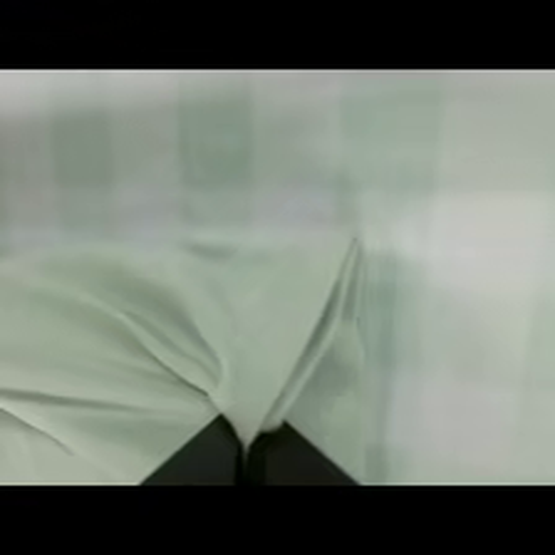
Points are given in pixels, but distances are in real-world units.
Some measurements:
From the spot at (x=48, y=125) to the spot at (x=320, y=402) it is 21 cm.
From where the picture was taken, the spot at (x=139, y=387) is about 29 cm away.
From the camera's viewpoint, the closer of the spot at (x=38, y=410) and the spot at (x=320, y=402) is the spot at (x=320, y=402).
